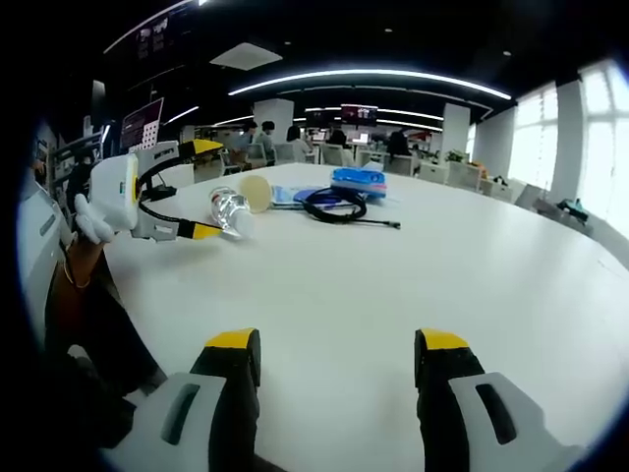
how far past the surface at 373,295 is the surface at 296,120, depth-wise 493.4 cm
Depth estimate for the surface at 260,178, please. 37.4 cm
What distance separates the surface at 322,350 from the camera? 14.0 cm
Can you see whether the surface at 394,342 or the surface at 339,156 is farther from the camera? The surface at 339,156
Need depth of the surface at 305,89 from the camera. 451.1 cm
